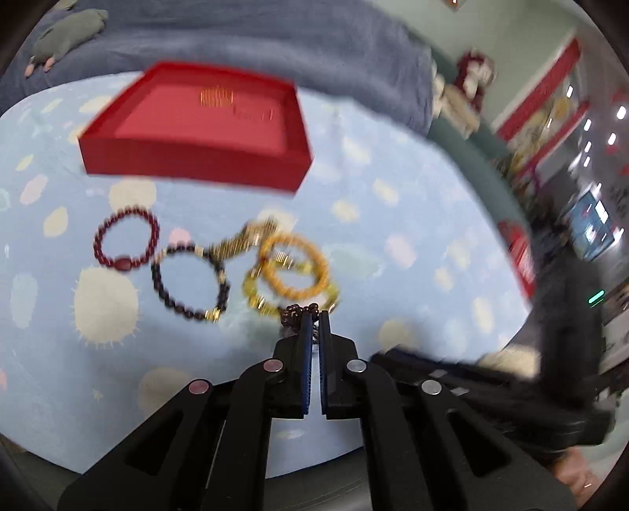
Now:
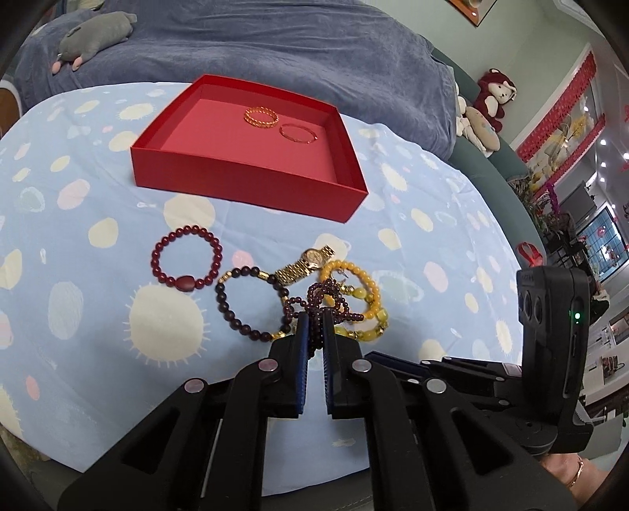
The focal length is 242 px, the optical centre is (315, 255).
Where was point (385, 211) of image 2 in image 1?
[342, 183]
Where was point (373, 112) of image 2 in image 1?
[344, 91]
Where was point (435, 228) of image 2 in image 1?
[401, 201]
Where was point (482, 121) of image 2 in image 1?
[461, 101]
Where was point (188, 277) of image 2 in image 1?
[126, 257]
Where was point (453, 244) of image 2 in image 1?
[422, 217]
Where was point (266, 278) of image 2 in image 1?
[202, 254]
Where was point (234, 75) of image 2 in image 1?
[201, 62]
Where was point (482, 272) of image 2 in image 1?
[456, 247]
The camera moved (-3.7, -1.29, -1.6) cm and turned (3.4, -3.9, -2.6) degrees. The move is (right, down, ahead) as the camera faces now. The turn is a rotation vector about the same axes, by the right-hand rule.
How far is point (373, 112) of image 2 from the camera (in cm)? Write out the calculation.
In image 1: (344, 91)
Lens distortion: too large to triangulate
Estimated depth ≈ 87.8 cm
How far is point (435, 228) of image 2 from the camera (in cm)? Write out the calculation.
In image 1: (401, 201)
Lens distortion: too large to triangulate
Estimated depth ≈ 35.9 cm
